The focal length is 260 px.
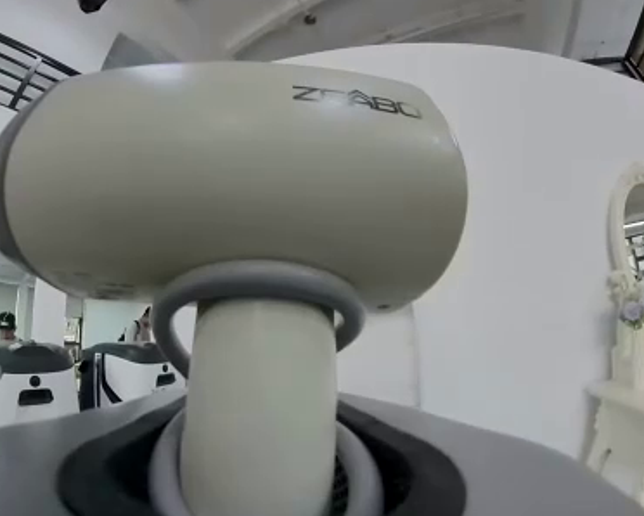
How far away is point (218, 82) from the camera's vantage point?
66mm

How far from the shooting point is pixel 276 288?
72 mm

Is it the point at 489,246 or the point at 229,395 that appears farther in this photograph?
the point at 489,246

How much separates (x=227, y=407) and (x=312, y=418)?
0.081 ft

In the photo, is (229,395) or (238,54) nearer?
(229,395)

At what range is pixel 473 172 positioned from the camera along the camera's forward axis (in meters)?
1.198

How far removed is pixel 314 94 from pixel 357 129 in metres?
0.017

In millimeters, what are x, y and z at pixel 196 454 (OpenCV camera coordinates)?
(-33, 57, 57)

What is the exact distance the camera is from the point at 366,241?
78mm

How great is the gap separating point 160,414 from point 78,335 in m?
8.497

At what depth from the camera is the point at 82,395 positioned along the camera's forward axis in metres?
1.116

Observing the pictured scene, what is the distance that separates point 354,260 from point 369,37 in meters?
5.276

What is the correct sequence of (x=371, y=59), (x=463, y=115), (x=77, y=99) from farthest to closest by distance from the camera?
(x=371, y=59)
(x=463, y=115)
(x=77, y=99)

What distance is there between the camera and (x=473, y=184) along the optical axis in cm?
119.0

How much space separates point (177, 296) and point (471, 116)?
1.627 m

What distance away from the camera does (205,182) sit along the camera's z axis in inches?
2.41

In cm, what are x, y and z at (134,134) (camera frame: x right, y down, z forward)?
(-4.9, -3.5, 5.6)

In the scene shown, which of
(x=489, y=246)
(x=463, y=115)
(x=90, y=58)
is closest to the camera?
(x=489, y=246)

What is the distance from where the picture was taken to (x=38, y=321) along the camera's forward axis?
113.0 cm

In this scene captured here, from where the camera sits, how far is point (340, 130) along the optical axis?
71 millimetres

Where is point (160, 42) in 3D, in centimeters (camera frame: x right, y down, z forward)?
(-211.2, -314.6, 263.6)

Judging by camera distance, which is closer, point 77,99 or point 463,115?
point 77,99

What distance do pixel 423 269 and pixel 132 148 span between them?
0.319ft
